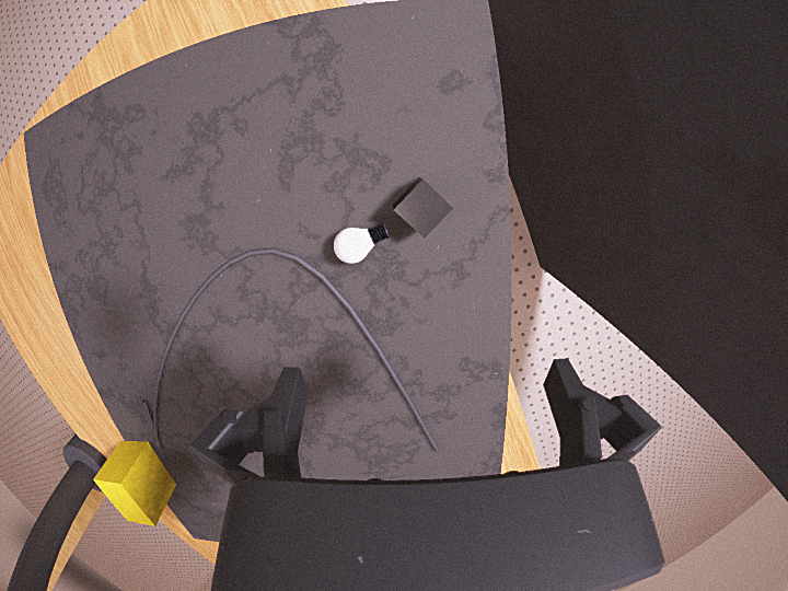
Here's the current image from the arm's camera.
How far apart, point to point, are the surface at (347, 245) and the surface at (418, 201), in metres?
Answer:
0.05m
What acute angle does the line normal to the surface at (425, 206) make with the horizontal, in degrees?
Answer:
90°
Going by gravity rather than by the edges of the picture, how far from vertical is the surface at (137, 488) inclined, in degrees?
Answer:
0°
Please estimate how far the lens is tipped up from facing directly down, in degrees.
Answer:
21°
